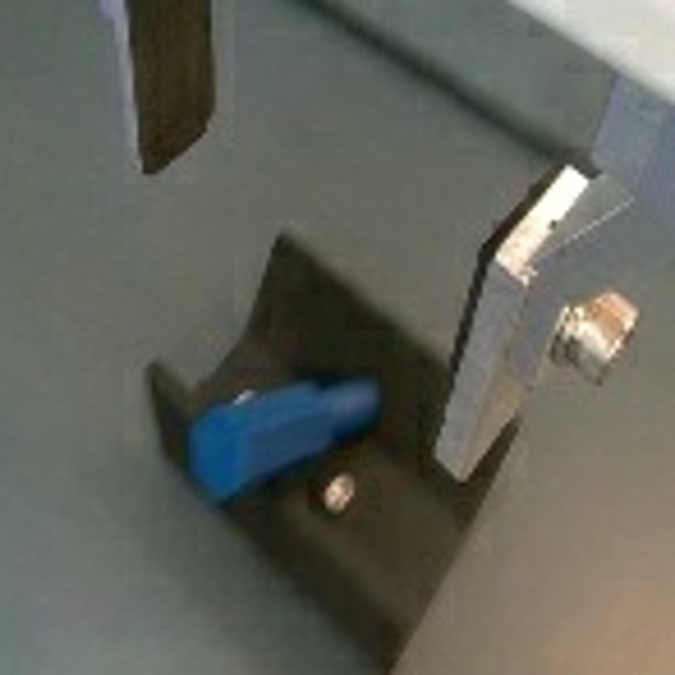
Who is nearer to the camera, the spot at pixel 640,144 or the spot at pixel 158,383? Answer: spot at pixel 640,144
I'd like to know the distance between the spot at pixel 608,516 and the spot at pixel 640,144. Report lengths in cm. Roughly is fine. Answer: 24
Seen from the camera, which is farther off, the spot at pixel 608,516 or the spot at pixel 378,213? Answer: spot at pixel 378,213
